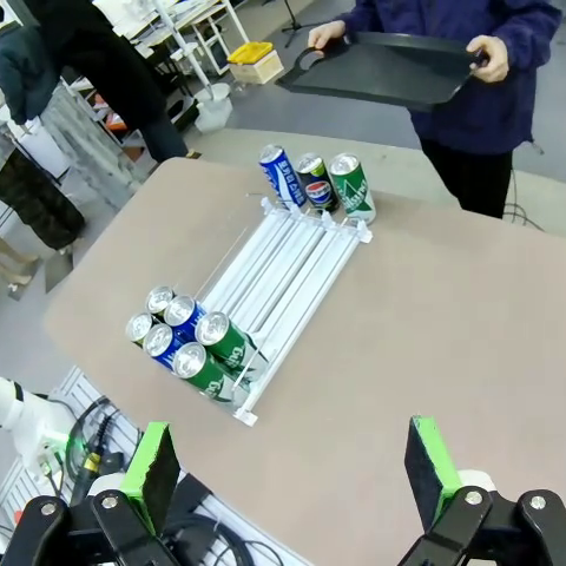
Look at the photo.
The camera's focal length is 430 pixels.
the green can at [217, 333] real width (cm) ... 5.3
